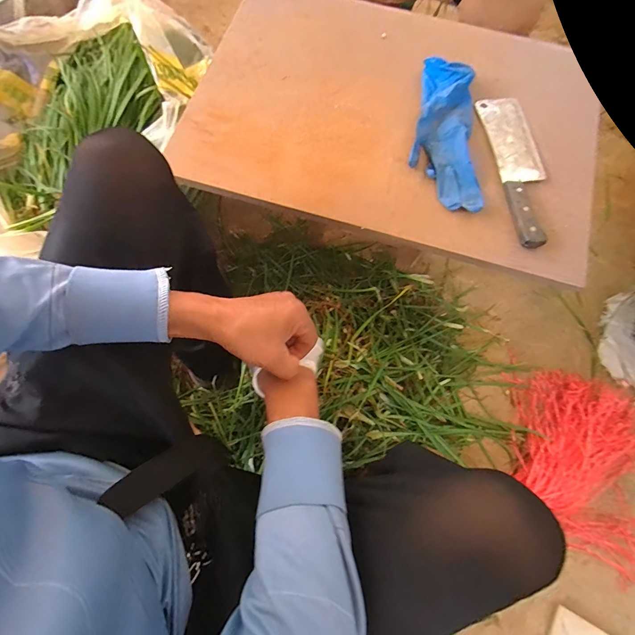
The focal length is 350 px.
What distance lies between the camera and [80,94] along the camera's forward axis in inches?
22.74

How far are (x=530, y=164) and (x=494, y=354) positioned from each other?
0.39 metres

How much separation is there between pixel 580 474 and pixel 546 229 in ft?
1.57

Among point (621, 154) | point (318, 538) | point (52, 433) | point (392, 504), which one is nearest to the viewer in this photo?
point (318, 538)

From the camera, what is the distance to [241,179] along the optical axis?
1.577ft

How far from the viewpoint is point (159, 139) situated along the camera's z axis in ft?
1.84

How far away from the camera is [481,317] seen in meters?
0.75

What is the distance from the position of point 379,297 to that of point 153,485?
509mm

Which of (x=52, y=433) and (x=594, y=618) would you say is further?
(x=594, y=618)

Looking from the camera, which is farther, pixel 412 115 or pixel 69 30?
pixel 69 30

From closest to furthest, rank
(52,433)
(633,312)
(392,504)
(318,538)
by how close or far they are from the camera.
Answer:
(318,538) < (392,504) < (52,433) < (633,312)

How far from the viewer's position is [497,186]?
1.567 feet

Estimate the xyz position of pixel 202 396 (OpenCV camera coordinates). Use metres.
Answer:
(-0.232, 0.159, 0.696)

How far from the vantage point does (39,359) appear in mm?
326

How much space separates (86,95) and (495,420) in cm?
94.8

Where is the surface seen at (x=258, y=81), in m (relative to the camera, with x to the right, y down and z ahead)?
(-0.091, -0.368, 0.539)

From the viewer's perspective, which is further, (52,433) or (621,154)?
(621,154)

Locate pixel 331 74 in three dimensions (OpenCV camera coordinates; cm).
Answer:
(2.3, -38.2, 54.3)

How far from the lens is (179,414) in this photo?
14.58 inches

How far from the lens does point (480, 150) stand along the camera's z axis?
49.0cm

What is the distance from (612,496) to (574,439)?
13.5cm

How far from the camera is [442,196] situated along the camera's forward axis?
476mm

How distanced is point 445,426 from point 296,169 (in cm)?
52.4
